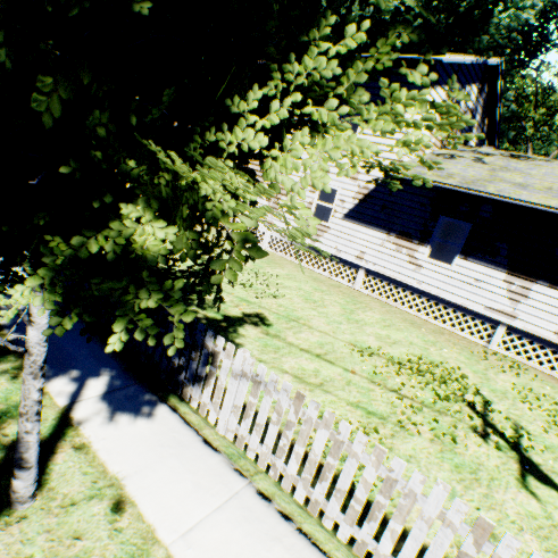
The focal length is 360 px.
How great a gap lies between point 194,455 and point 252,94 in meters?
4.13

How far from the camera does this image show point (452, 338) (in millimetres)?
12101

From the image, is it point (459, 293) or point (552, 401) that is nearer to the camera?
point (552, 401)

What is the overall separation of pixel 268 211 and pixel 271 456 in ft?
12.9

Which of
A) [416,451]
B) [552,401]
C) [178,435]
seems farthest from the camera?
[552,401]

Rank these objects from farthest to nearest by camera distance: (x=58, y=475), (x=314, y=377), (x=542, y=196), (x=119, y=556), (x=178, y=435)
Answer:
(x=542, y=196) → (x=314, y=377) → (x=178, y=435) → (x=58, y=475) → (x=119, y=556)

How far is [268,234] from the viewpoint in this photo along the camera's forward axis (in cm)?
1708

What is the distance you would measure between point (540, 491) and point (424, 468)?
1.95 metres

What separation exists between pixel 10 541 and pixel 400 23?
471 cm

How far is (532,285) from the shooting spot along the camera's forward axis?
1123 centimetres

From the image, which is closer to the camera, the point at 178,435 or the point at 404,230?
the point at 178,435

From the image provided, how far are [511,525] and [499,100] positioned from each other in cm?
1892

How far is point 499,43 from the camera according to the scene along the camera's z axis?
75.5ft

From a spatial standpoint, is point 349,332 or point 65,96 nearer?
point 65,96

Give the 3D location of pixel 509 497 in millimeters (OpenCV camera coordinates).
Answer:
(3358, 3193, 5380)

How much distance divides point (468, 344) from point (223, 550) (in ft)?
35.4

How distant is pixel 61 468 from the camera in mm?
3629

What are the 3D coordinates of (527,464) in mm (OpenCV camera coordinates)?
(4247, 3180, 6328)

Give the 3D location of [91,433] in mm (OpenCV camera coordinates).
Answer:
(-2210, 1823, 4164)

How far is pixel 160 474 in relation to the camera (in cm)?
391

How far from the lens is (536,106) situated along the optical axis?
38792 millimetres

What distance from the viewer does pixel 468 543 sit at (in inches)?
122

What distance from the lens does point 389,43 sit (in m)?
1.81
